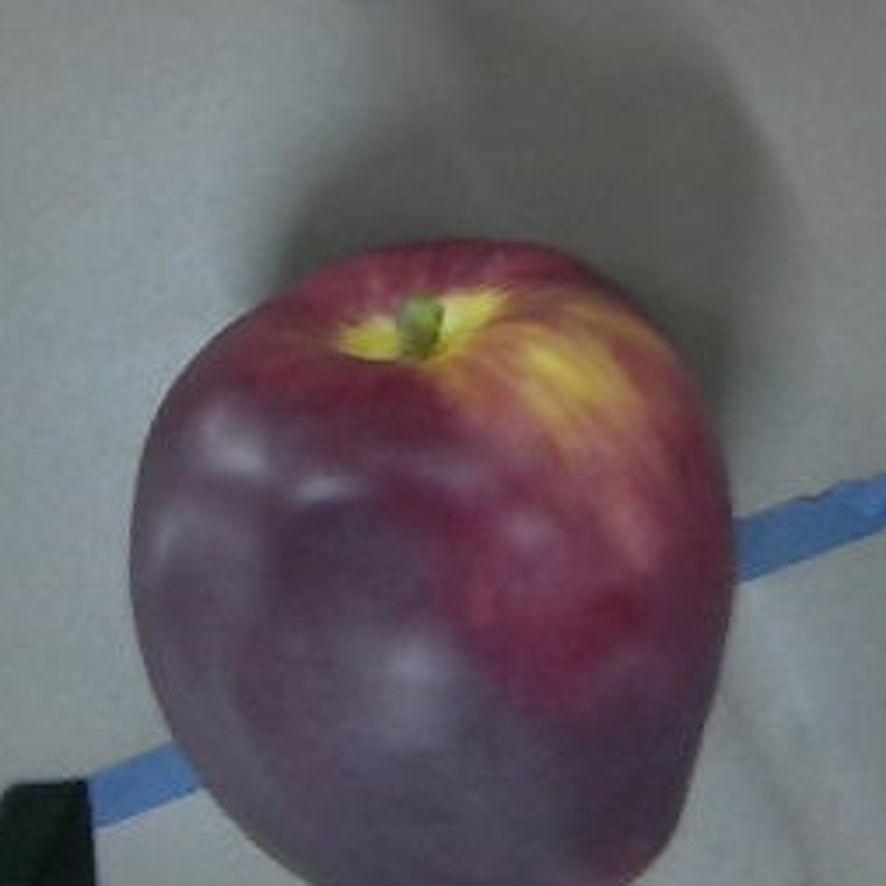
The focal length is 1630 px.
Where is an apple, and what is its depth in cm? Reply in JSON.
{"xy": [432, 513], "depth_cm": 17.4}
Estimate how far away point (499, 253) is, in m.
0.212
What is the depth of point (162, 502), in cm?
19.5
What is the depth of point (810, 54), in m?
0.205
